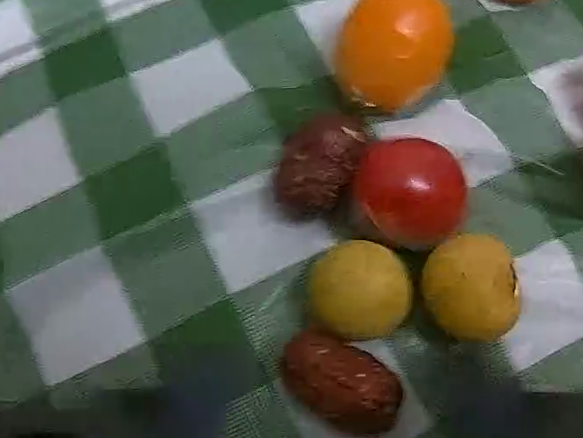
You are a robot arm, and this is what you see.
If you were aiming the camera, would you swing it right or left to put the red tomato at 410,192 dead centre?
right
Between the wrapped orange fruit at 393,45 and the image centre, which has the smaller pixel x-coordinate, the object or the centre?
the centre
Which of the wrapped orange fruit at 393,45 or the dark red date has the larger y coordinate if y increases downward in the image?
the dark red date
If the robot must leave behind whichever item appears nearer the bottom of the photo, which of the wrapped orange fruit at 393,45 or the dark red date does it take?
the wrapped orange fruit
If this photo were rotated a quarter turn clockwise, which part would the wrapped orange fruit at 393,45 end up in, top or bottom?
bottom
